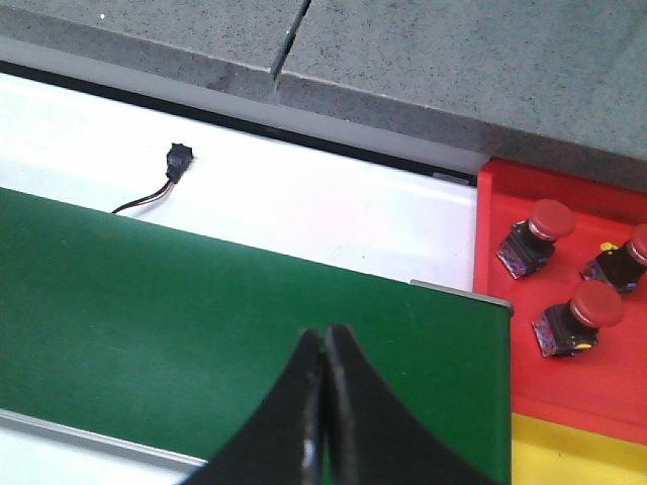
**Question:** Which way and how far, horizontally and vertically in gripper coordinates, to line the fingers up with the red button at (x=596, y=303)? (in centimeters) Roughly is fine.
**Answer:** It's 20 cm to the right and 11 cm down.

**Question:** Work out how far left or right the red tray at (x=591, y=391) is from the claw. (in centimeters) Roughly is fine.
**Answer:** Approximately 22 cm to the right.

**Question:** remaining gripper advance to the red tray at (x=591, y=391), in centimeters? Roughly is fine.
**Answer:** About 23 cm along the axis.

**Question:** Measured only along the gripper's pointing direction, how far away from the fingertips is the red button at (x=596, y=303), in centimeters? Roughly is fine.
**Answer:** 22 cm ahead.

